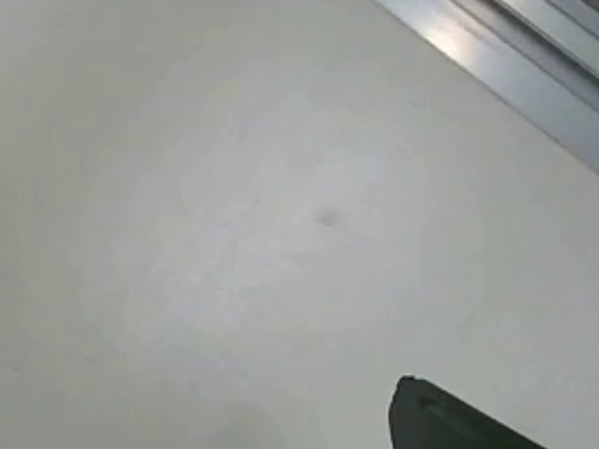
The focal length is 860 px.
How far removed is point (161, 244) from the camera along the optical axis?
29.2 centimetres

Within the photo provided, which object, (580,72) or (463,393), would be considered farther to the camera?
(580,72)

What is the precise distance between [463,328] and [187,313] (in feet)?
0.294

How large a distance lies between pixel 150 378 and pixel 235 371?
2.9 centimetres

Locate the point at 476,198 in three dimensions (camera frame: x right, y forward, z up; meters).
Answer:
(0.056, 0.287, 0.008)

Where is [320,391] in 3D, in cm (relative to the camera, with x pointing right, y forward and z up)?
(0.6, 27.9, -5.5)

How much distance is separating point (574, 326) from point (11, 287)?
18.7 centimetres

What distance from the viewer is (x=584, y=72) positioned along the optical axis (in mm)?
314

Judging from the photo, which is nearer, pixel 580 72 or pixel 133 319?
pixel 133 319

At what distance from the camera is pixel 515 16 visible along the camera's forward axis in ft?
1.047

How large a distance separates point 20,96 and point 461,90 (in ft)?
0.506

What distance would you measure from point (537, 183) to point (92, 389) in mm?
161

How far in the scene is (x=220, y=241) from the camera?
29.0 centimetres

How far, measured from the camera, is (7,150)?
30.3 centimetres

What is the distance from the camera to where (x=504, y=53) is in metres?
0.311

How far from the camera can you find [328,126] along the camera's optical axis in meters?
0.295

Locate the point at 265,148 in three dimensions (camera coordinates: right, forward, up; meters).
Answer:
(-0.012, 0.295, 0.025)

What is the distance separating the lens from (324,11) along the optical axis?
302 millimetres

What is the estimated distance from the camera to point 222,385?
0.282 m

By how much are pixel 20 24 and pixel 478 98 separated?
6.48 inches
